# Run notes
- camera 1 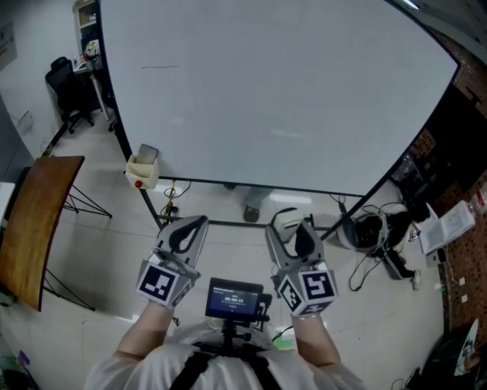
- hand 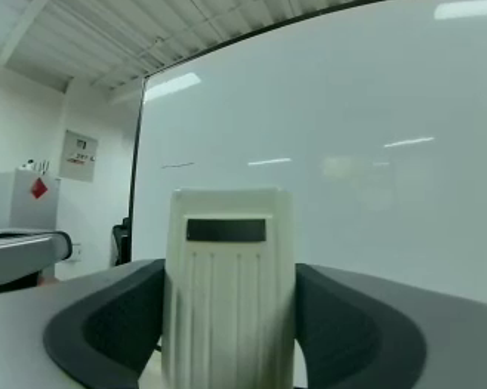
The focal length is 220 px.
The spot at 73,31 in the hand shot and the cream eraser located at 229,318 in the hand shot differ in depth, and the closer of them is the cream eraser located at 229,318 in the hand shot.
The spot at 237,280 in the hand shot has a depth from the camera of 7.8 cm.
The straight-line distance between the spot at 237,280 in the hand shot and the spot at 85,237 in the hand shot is 297.1 cm.
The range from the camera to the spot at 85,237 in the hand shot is 233.7 cm.
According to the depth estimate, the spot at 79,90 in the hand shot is 217.2 cm from the camera.
